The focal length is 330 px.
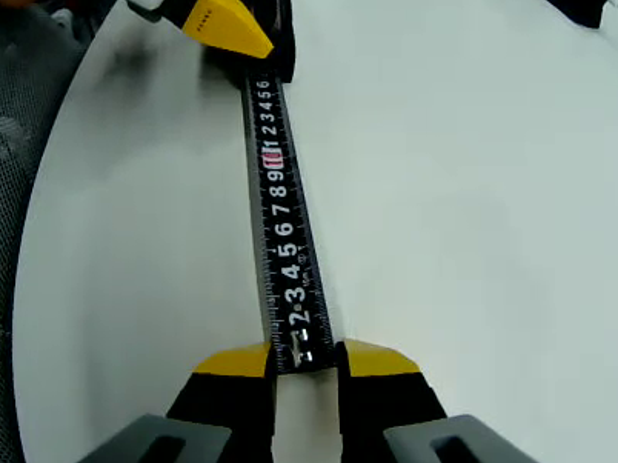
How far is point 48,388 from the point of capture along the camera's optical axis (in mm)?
118

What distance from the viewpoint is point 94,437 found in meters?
0.11

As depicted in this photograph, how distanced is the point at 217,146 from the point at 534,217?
186 millimetres

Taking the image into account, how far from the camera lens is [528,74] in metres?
0.20

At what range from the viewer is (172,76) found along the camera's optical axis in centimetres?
20.5

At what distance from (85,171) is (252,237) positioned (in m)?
0.12

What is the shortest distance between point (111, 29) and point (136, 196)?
236 millimetres

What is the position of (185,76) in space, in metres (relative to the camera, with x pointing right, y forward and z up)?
(-0.089, 0.204, 0.110)

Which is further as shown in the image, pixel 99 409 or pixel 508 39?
pixel 508 39

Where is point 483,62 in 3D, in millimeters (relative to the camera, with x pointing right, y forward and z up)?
(141, 208, 129)

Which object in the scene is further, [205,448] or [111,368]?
[111,368]

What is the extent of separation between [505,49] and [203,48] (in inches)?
10.19

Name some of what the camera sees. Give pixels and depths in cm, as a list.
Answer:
- blade (280, 216): 14.2 cm

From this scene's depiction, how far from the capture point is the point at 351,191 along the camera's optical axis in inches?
6.39

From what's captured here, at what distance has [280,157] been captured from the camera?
15.7 centimetres

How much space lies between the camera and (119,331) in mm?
134

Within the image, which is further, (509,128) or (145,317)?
(509,128)

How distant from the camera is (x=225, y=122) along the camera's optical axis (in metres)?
0.18
